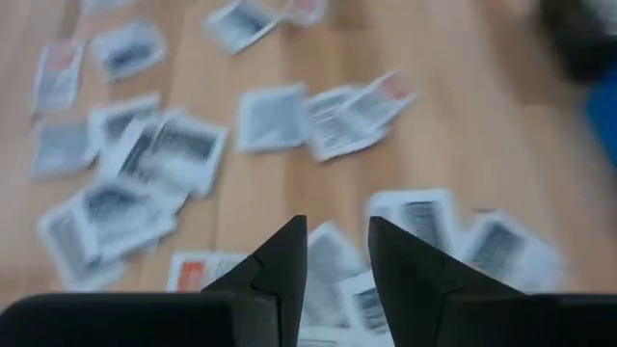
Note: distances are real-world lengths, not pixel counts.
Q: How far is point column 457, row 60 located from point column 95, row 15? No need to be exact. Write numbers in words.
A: Three hundred thirteen millimetres
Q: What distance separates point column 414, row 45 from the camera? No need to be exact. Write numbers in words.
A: Two hundred sixty-four millimetres
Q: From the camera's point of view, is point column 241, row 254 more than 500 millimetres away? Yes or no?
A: No
